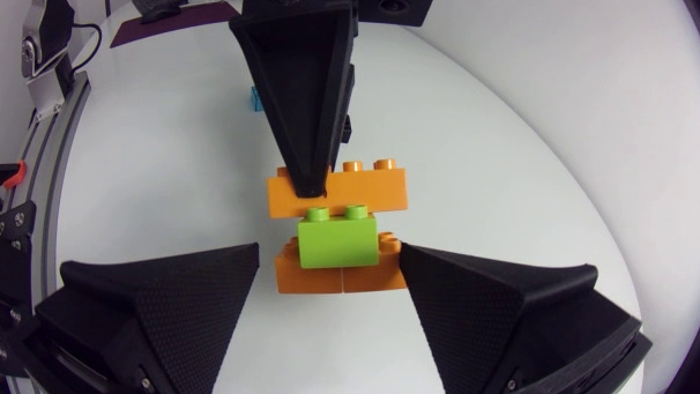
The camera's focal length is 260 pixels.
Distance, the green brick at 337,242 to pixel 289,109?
5.7 cm
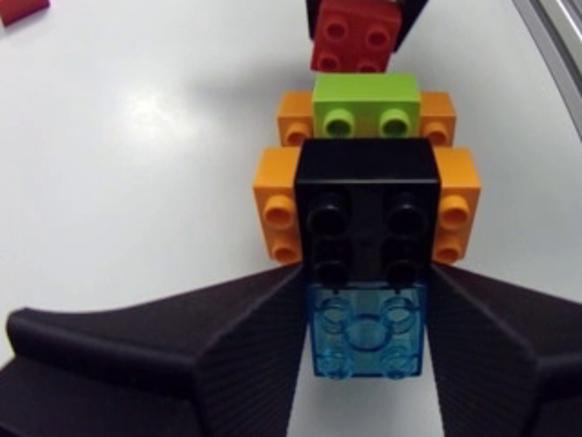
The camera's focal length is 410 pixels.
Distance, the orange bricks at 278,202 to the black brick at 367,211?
2.3 cm
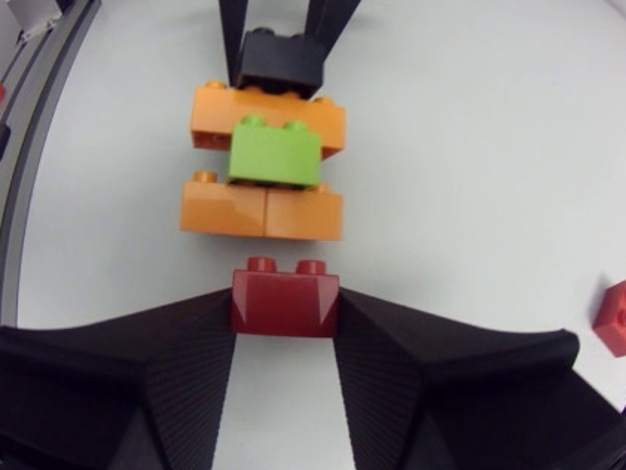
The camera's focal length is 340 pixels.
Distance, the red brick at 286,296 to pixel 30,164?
22.4 cm
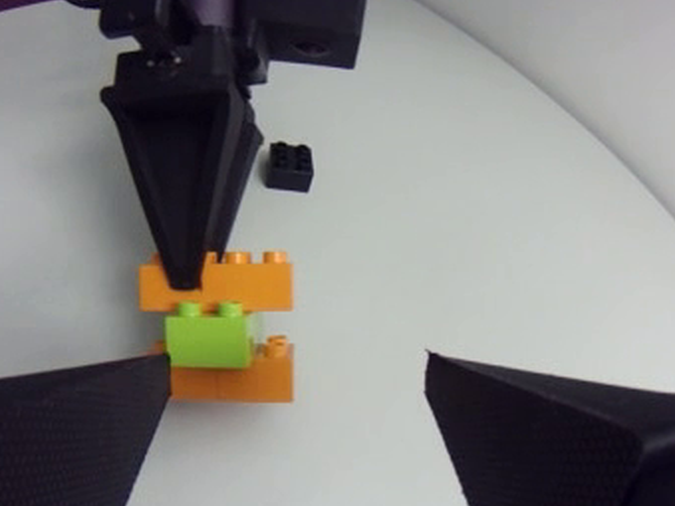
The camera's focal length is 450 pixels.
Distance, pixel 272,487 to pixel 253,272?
10.5 cm
